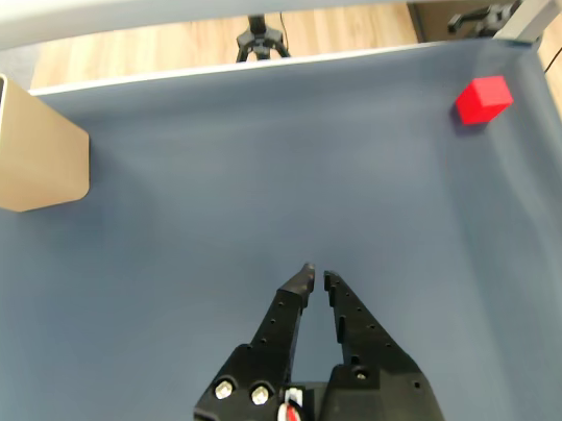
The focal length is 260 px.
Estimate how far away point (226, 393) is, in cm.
7.7
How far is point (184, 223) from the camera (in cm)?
24.6
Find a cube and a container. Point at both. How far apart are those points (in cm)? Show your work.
Cube: pixel (484, 99), depth ~ 25.8 cm
Container: pixel (29, 148), depth ~ 20.3 cm
Offset in the image plane ~ 40.7 cm
Depth offset = 25.8 - 20.3 = 5.5 cm
Distance = sqrt(offset in the image plane**2 + depth offset**2) = sqrt(40.7**2 + 5.5**2) = 41.1 cm
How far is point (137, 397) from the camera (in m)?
0.215
